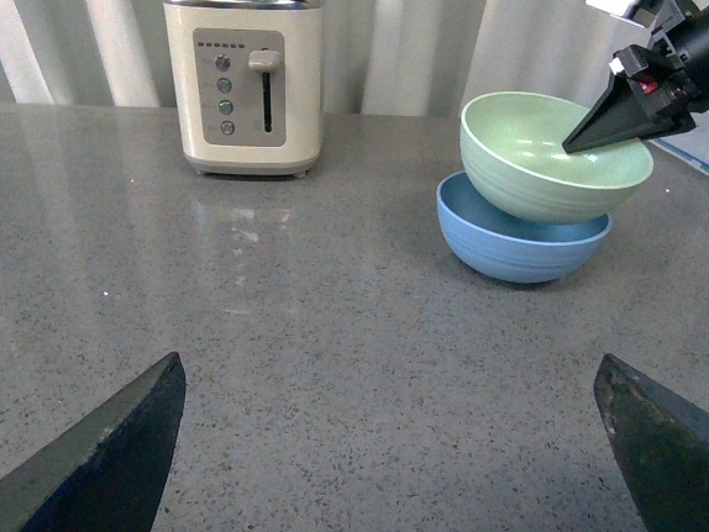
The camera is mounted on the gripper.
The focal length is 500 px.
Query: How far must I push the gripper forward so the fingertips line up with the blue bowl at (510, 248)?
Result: roughly 8.9 inches
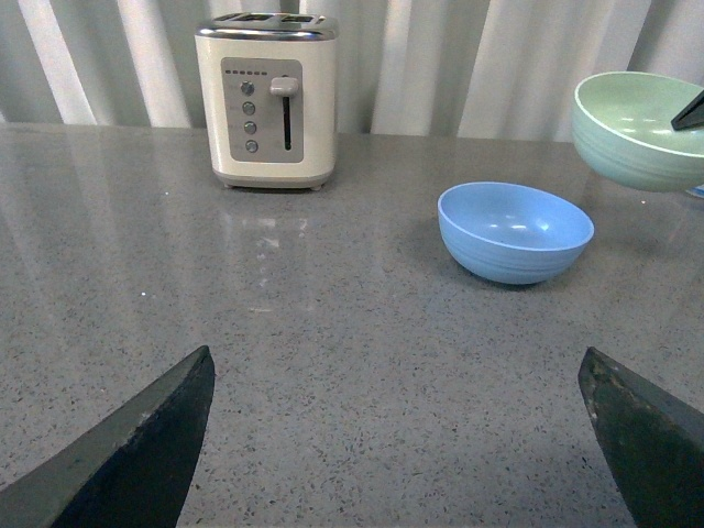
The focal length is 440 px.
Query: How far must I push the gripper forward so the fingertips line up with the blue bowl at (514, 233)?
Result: roughly 12.7 inches
